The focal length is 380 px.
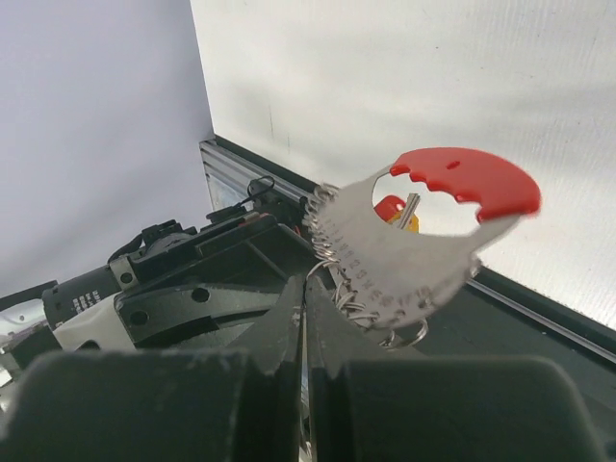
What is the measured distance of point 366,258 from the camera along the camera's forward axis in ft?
0.530

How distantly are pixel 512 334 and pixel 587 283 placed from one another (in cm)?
9.4

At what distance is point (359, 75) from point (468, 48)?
0.124 meters

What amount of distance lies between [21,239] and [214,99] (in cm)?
43.0

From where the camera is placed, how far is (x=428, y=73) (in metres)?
0.331

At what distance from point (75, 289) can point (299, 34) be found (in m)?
0.363

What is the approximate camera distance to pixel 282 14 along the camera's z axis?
0.451 meters

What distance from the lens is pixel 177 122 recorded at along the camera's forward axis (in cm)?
76.8

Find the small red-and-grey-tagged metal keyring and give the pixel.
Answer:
(414, 260)

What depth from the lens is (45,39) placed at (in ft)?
1.924

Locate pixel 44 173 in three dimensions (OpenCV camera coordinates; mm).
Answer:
(-467, -110, 656)

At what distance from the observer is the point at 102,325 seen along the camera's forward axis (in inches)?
7.66

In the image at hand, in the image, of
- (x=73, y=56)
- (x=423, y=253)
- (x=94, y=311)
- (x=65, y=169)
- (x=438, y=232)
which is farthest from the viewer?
(x=65, y=169)

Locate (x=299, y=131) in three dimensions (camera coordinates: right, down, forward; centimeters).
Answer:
(-1.3, -14.3, 51.4)

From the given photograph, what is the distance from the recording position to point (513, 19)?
0.865 ft

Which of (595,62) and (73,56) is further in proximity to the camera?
(73,56)

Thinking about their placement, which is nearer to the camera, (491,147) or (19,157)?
(491,147)

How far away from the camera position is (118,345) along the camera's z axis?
19.5cm
